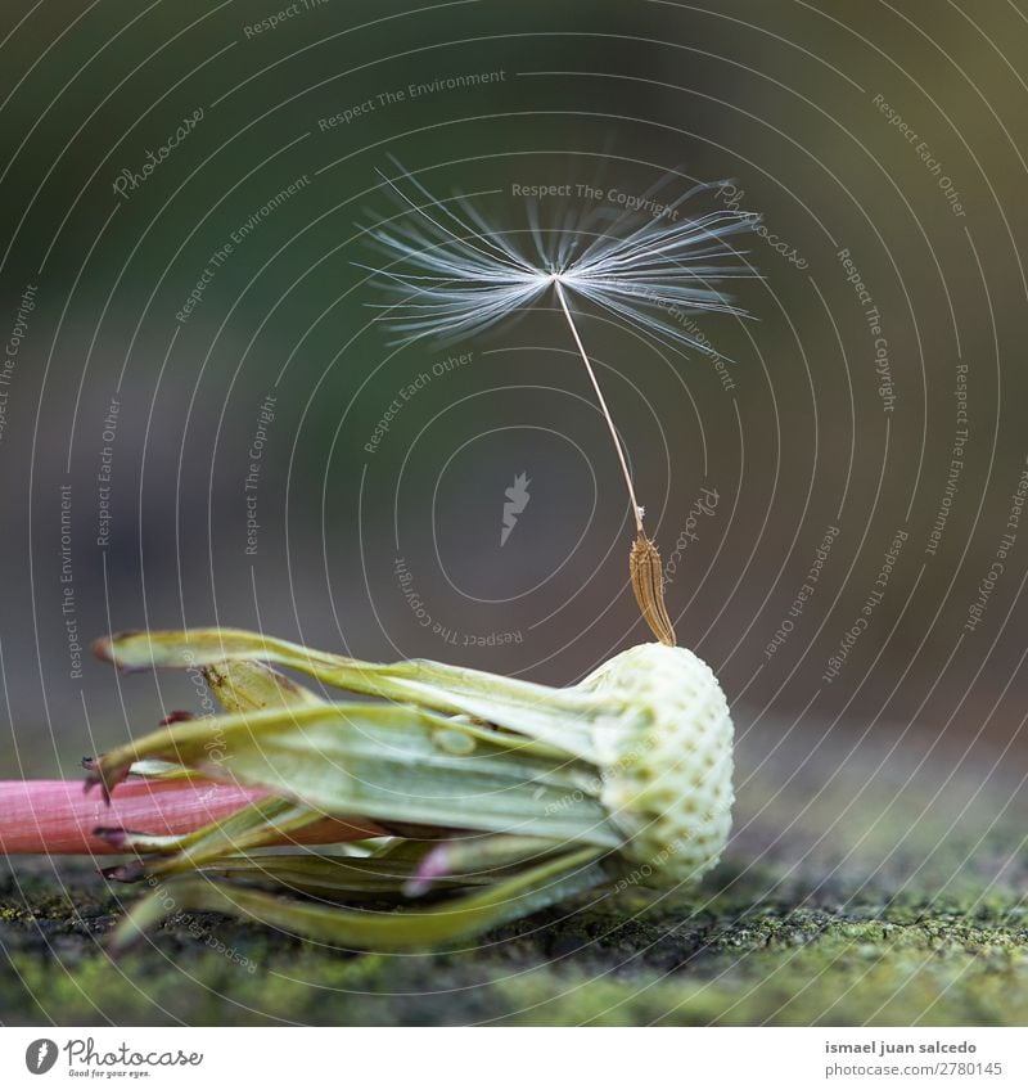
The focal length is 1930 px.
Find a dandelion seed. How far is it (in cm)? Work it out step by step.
Pixel: (562, 264)
Edge pixels: (384, 179), (704, 348)
Size in the image = √((704 - 384)² + (348 - 179)²) = 362 px
Actual size ≈ 1.2 cm
Depth = focal length · actual size / size in the image = 1930 · 1.2 / 362 = 6.4 cm
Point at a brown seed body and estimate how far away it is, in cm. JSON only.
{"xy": [650, 588], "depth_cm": 5.3}
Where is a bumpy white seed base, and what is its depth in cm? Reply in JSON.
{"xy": [666, 760], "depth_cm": 4.7}
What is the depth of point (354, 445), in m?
0.07
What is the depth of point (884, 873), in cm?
5.4
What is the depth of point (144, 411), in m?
0.07
